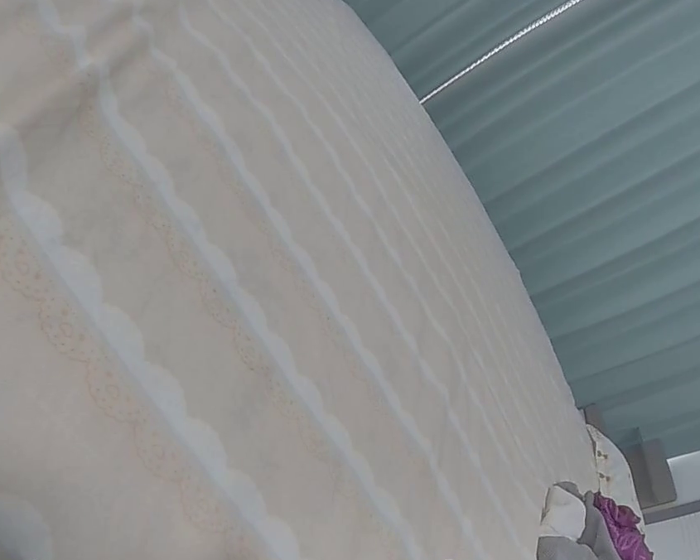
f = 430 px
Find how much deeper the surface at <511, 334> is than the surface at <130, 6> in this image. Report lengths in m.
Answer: 0.520
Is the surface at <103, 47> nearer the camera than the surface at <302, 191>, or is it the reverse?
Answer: surface at <103, 47>
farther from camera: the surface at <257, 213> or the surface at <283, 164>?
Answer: surface at <283, 164>
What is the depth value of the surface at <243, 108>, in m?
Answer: 0.320
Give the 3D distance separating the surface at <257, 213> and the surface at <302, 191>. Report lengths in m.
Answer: 0.072
